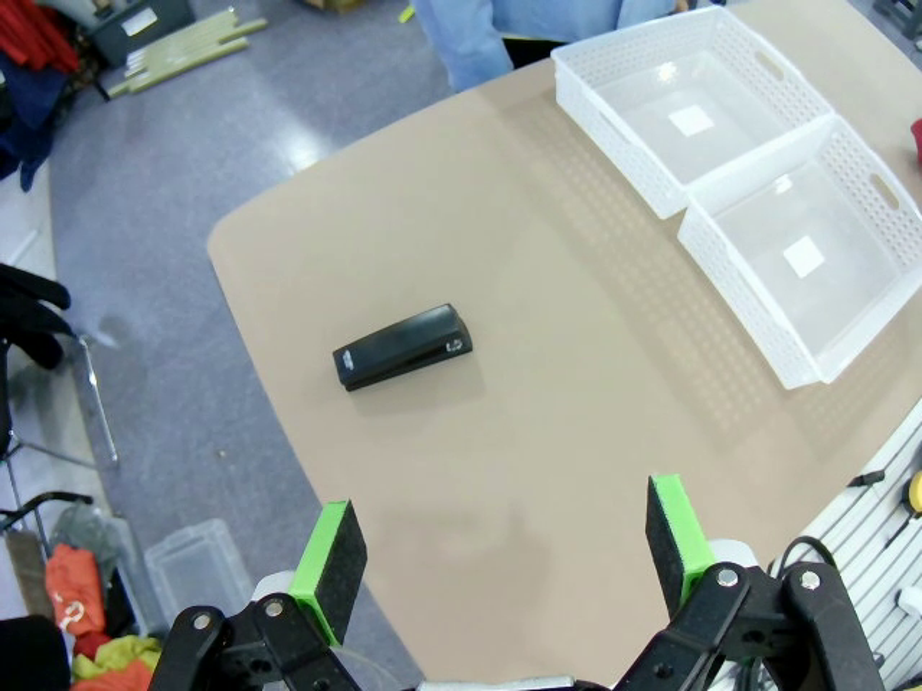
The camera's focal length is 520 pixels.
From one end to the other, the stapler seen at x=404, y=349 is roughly 115 mm.
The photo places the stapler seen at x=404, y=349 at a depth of 430 mm.
